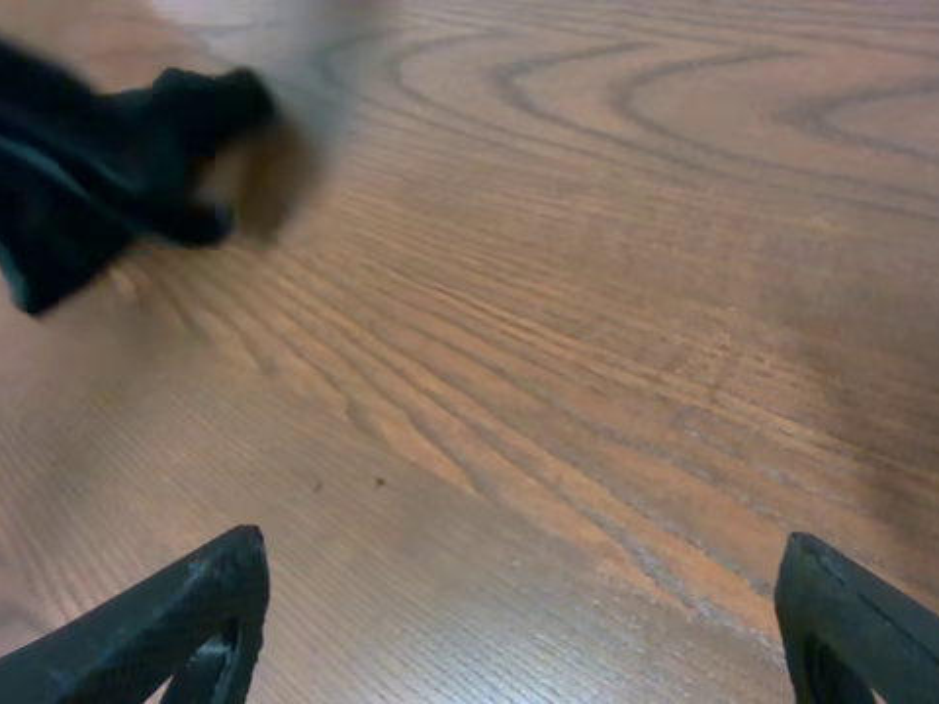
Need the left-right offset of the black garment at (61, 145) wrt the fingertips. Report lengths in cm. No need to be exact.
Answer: left by 29 centimeters
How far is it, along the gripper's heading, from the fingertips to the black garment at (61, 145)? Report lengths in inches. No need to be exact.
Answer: about 13 inches
